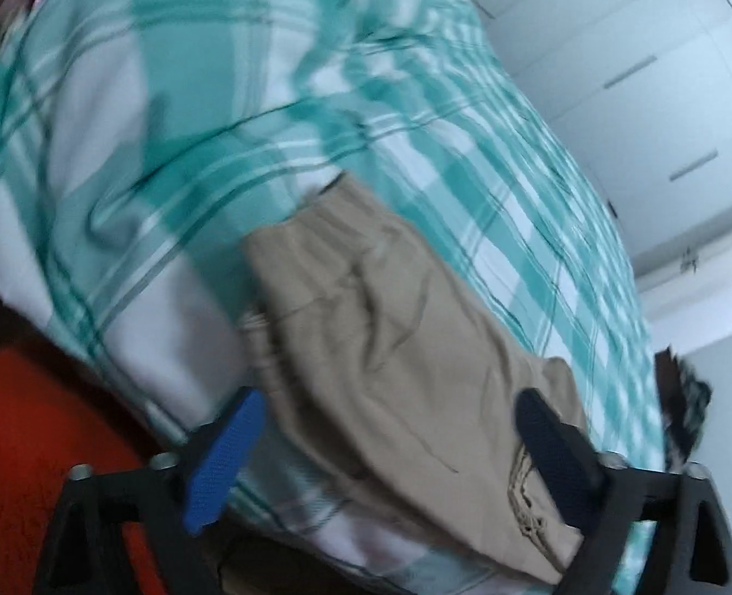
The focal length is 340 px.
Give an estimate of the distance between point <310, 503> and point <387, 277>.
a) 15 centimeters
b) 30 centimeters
a)
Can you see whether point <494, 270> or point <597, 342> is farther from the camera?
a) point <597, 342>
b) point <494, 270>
a)
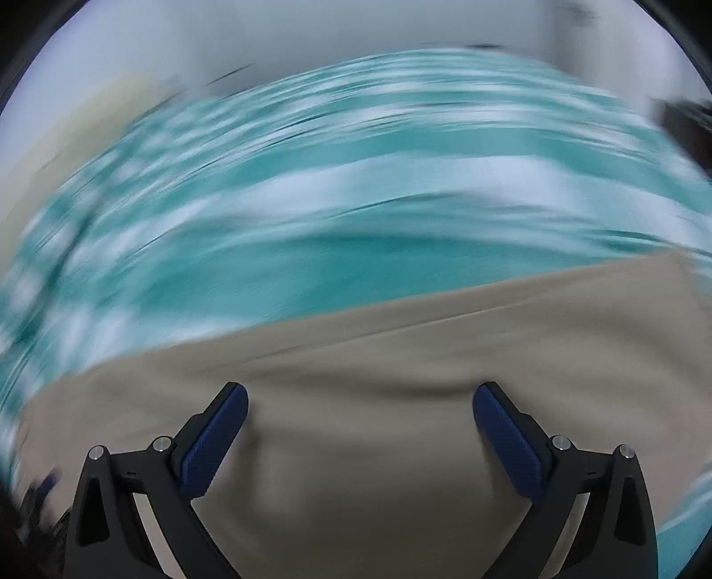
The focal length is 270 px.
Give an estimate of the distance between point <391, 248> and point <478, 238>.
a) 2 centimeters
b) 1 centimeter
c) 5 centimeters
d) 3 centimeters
c)
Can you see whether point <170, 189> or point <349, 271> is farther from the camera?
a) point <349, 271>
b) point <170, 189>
b)
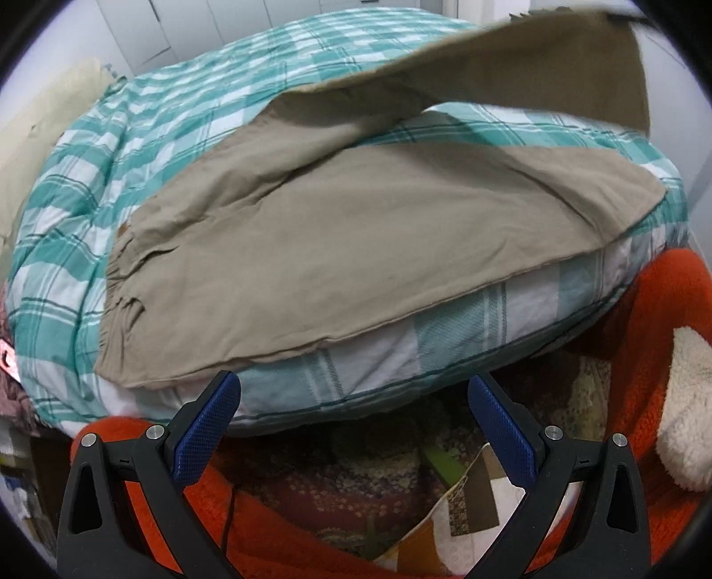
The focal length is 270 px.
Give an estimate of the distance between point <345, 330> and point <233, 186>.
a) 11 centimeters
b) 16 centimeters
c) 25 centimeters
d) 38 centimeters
c)
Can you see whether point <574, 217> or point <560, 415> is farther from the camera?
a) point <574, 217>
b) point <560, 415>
b)
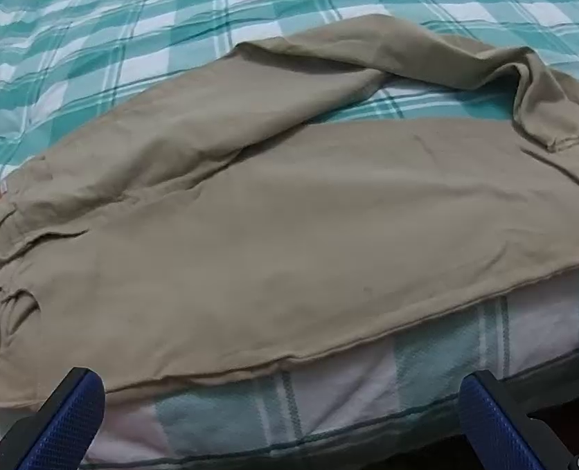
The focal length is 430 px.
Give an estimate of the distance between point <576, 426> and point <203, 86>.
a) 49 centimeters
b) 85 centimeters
b)
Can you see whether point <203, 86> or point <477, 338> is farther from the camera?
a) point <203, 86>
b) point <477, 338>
a)
